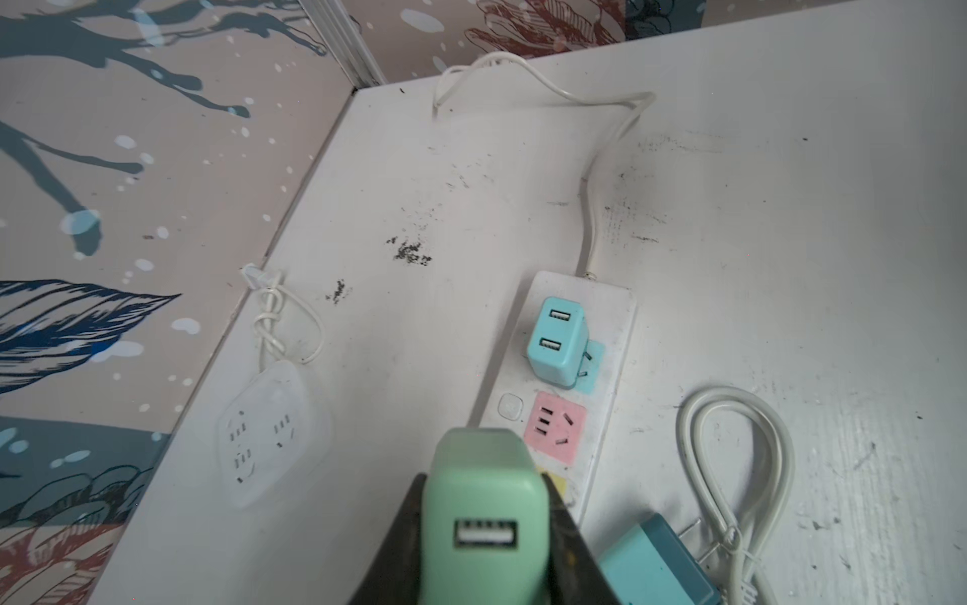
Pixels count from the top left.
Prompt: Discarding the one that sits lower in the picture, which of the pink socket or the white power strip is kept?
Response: the white power strip

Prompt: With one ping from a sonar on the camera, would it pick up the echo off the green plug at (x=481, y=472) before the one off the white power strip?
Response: yes

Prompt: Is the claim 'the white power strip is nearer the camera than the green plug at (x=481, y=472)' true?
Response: no

